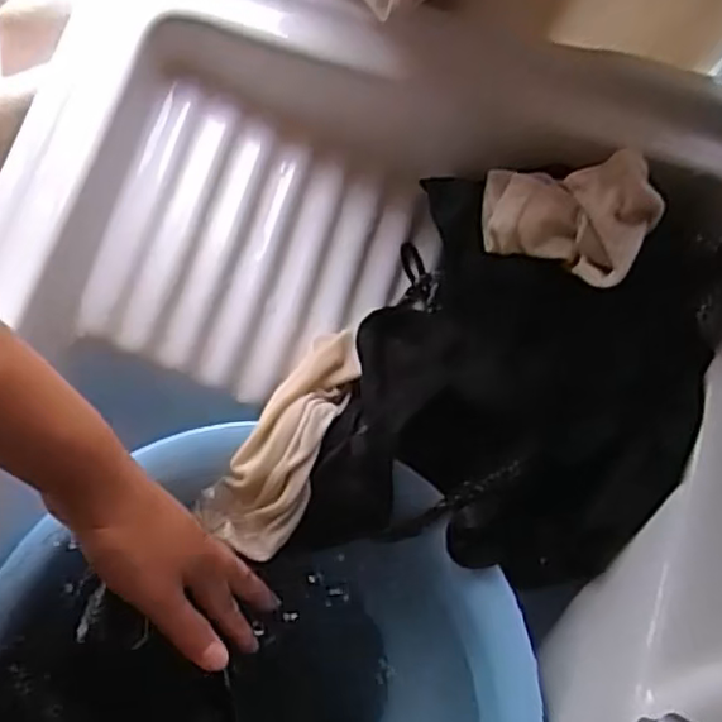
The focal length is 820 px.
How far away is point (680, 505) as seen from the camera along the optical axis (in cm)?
46.5

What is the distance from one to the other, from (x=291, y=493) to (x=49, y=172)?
0.840ft

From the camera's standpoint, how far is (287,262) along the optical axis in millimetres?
571

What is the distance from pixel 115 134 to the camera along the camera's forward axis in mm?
541

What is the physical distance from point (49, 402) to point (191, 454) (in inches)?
6.21

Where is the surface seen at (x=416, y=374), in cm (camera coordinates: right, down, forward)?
(3.2, 1.0, 49.9)

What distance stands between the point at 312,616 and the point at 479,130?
1.066 feet

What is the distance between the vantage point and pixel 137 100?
0.545 m

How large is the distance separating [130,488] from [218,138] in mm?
283

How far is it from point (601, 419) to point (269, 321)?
0.721 ft

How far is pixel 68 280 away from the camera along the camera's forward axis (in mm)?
511

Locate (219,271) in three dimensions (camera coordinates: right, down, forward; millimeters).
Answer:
(-96, -59, 553)

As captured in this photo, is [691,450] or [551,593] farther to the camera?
[551,593]

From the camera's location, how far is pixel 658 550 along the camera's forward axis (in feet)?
1.538

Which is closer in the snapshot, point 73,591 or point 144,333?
point 73,591

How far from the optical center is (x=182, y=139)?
1.836 feet

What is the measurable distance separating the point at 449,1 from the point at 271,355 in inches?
9.49

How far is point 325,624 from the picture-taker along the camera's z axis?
0.499m

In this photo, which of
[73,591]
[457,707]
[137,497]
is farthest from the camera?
[457,707]

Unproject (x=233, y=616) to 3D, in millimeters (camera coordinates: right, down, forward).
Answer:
(-74, 147, 455)

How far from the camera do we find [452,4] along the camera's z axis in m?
0.529

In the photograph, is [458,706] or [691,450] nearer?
[691,450]

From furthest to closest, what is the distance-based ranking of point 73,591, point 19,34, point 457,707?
1. point 19,34
2. point 457,707
3. point 73,591
